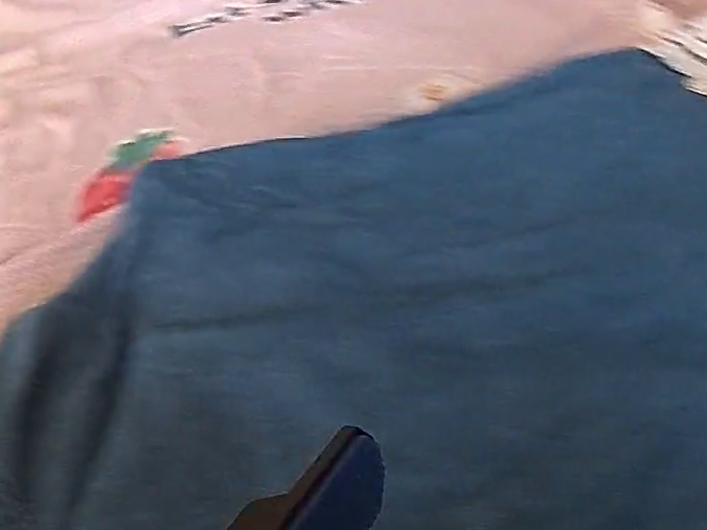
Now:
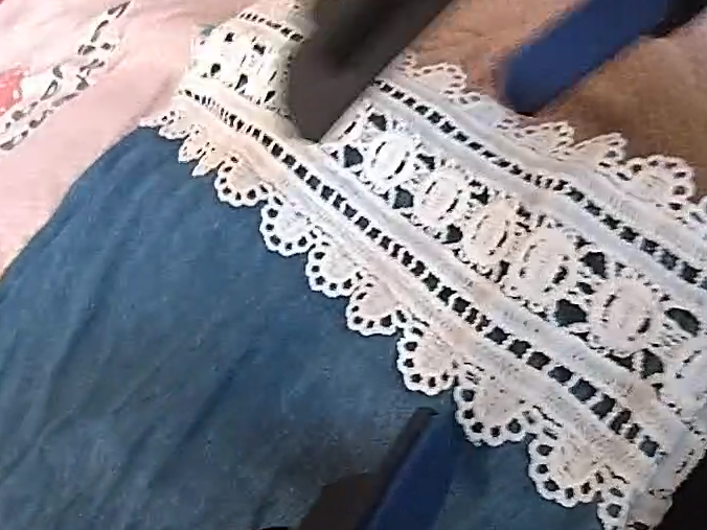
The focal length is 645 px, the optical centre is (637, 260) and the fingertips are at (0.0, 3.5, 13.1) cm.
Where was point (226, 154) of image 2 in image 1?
out of view
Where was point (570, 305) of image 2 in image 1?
out of view
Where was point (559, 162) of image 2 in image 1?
out of view
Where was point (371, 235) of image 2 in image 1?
out of view
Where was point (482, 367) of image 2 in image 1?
out of view
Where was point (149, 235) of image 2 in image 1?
[679, 128]
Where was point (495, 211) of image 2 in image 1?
out of view
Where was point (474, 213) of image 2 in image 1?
out of view
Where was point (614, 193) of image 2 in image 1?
out of view
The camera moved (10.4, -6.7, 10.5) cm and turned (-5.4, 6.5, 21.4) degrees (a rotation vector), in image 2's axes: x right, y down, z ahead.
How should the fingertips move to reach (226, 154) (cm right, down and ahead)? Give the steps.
Match in image 1: out of view, so can't triangulate
Depth ~ 15.5 cm
Right of the camera ~ -11.7 cm
Down from the camera ~ -3.0 cm
From the fingertips = (right, down, depth) - fingertips = (-11.7, -3.0, 15.5) - (0.0, 3.5, 13.1) = (-11.7, -6.5, 2.4) cm
Between the fingers? no
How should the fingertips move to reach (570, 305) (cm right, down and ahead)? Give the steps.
Match in image 1: out of view, so can't triangulate
Depth ~ 13.0 cm
Right of the camera = (x - centre x) * depth / focal length = (570 - 637) * 13.0 / 645 = -1.4 cm
Down from the camera = (y - centre y) * depth / focal length = (305 - 260) * 13.0 / 645 = 0.9 cm
From the fingertips = (right, down, depth) - fingertips = (-1.4, 0.9, 13.0) - (0.0, 3.5, 13.1) = (-1.4, -2.6, -0.1) cm
Between the fingers? no
